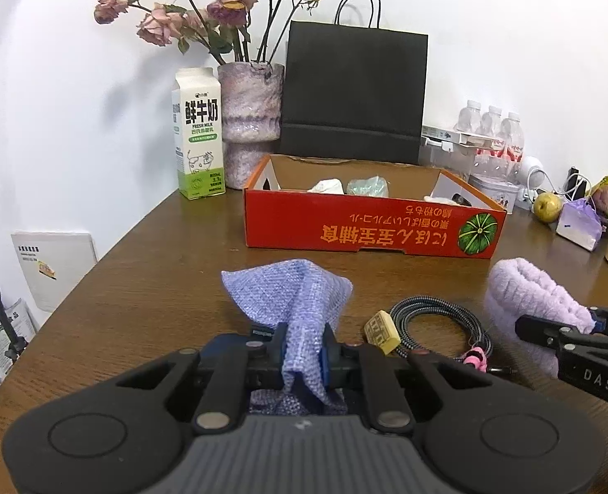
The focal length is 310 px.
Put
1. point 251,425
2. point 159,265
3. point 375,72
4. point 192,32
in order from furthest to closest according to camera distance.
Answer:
point 375,72 → point 192,32 → point 159,265 → point 251,425

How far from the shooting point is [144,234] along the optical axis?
38.9cm

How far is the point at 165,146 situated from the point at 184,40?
292mm

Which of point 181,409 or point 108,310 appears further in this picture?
point 108,310

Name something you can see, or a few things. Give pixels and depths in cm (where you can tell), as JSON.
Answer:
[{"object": "blue-purple woven cloth", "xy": [291, 294]}, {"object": "braided cable coil", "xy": [439, 325]}, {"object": "red cardboard box", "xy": [373, 227], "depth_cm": 34.6}, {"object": "small yellow block", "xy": [382, 332], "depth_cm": 21.8}, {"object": "wooden table", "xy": [149, 277], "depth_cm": 29.8}]

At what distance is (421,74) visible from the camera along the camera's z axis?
0.459 metres

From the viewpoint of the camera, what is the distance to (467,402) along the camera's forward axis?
59 millimetres

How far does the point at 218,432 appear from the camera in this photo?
53 mm

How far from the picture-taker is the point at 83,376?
0.565ft

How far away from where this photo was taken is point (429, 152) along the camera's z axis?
532mm

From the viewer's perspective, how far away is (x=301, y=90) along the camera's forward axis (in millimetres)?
498

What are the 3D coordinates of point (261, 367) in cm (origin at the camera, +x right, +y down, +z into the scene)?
(-1.3, 3.7, 9.0)

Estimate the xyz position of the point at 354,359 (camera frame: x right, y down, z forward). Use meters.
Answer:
(0.017, 0.037, 0.097)

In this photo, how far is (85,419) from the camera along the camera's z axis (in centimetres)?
4.7

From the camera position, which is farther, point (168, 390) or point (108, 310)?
point (108, 310)

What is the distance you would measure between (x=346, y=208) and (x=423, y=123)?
1.424 ft

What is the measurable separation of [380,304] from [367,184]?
22.6 centimetres

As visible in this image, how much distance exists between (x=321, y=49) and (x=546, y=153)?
65.7cm
